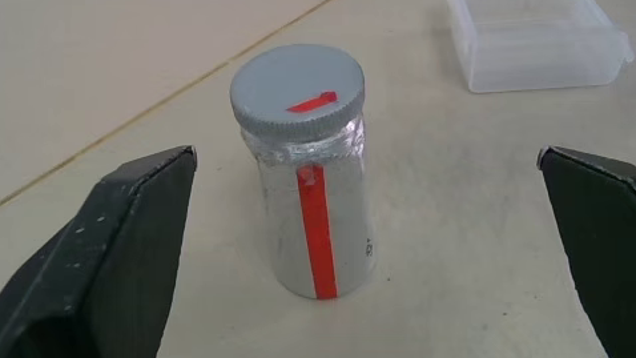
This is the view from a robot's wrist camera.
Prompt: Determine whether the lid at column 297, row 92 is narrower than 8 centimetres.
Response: Yes

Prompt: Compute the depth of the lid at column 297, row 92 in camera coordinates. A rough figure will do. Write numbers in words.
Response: Nineteen centimetres

